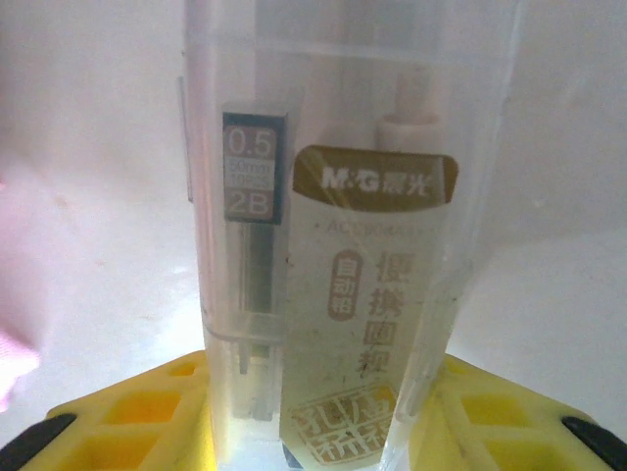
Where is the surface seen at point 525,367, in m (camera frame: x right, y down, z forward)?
(0.070, 0.043, 0.123)

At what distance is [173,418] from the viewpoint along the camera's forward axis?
0.064m

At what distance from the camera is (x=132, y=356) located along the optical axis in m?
0.147

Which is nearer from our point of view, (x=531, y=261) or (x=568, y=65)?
(x=568, y=65)

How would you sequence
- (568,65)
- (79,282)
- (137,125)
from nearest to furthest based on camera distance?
1. (568,65)
2. (137,125)
3. (79,282)

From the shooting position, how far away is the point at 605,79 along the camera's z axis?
0.087 meters

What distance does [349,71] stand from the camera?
0.060 metres

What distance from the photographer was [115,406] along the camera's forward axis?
2.61 inches

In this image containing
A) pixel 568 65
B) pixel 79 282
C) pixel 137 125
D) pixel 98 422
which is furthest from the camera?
pixel 79 282

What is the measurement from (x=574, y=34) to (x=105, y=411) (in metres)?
0.121

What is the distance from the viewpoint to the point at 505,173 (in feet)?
0.324

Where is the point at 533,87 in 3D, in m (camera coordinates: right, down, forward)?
(0.052, -0.034, 0.089)

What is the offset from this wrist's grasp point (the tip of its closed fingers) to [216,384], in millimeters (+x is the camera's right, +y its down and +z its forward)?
(-20, -5, -18)

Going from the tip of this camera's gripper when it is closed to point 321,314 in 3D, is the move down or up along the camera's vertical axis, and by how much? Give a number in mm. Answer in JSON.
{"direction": "up", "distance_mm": 21}

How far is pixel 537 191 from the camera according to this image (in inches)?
3.91

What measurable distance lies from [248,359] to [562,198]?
0.290 ft

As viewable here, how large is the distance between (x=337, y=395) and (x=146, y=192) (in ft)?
0.272

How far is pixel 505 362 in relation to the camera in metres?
0.123

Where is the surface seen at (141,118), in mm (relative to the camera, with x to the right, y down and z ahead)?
(-47, -32, 106)

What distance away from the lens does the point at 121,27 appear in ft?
0.318

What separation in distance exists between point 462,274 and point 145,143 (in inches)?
3.90

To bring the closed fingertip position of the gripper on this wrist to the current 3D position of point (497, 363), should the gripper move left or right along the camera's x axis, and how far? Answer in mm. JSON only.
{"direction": "right", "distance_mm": 59}

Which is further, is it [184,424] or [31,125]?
[31,125]

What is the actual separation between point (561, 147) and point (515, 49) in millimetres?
27

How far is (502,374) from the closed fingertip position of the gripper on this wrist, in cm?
7.0

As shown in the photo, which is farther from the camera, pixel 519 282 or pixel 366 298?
pixel 519 282
